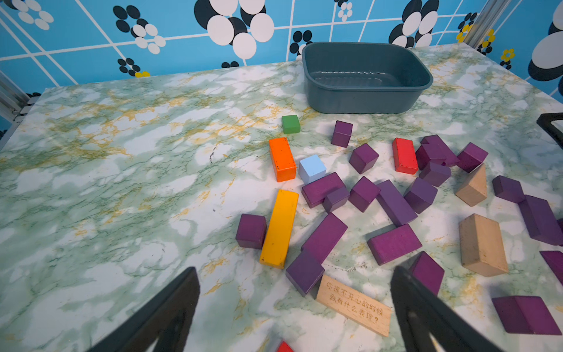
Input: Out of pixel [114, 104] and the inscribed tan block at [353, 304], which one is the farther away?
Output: Pixel [114, 104].
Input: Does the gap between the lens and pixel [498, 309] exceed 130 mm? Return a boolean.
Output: True
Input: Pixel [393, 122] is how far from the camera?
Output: 397 mm.
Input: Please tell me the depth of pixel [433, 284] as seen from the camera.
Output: 218 mm.
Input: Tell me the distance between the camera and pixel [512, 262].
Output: 251 mm.
